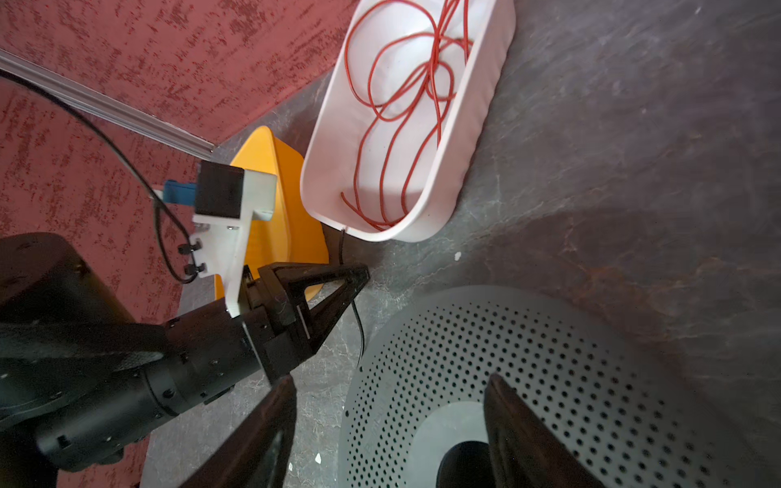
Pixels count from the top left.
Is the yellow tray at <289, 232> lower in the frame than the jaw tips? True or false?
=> False.
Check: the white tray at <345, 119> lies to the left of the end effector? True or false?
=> True.
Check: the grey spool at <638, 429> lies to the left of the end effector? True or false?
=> False.
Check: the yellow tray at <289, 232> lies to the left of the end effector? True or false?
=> True.
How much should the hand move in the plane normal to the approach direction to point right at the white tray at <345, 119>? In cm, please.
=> Left by 4.0cm / up by 5.9cm.
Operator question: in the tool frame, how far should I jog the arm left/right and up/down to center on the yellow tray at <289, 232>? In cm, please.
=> Left by 9.6cm / down by 3.5cm.
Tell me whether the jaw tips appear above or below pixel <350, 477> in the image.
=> Above.
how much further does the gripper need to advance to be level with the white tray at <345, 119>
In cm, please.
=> Approximately 26.6cm.
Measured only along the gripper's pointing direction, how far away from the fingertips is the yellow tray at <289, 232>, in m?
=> Approximately 0.192m.
